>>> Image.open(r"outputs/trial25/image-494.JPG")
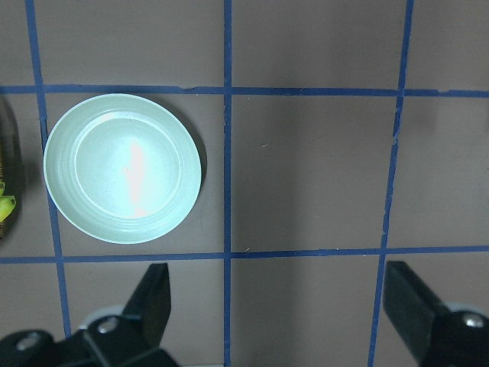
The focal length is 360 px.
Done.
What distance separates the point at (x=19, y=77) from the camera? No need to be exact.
approximately 45 cm
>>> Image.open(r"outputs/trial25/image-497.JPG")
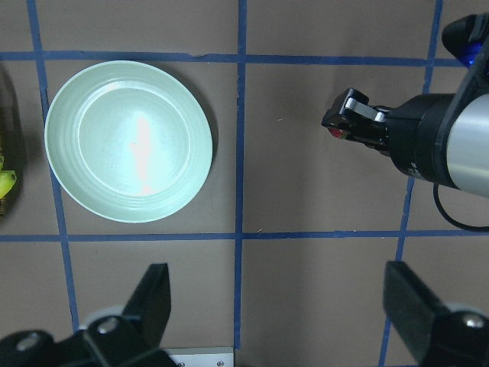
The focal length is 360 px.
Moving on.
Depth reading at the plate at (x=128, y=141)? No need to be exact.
approximately 45 cm
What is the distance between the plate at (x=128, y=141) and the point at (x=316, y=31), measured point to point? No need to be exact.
approximately 27 cm
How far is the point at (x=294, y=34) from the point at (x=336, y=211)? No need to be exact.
approximately 24 cm
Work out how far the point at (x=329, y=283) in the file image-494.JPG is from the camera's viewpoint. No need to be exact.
approximately 55 cm
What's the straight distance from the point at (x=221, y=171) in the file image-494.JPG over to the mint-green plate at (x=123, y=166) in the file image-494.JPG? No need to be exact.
approximately 13 cm
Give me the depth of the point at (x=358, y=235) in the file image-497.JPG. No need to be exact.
approximately 52 cm
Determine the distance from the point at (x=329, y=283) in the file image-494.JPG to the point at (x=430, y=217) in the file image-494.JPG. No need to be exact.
approximately 18 cm
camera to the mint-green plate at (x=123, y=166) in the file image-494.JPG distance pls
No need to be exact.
approximately 48 cm
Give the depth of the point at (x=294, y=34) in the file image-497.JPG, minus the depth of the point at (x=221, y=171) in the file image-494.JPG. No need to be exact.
-6 cm
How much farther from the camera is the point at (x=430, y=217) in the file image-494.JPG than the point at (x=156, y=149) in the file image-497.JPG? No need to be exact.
9 cm
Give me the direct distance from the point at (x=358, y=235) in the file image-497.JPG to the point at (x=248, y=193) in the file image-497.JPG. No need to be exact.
approximately 17 cm
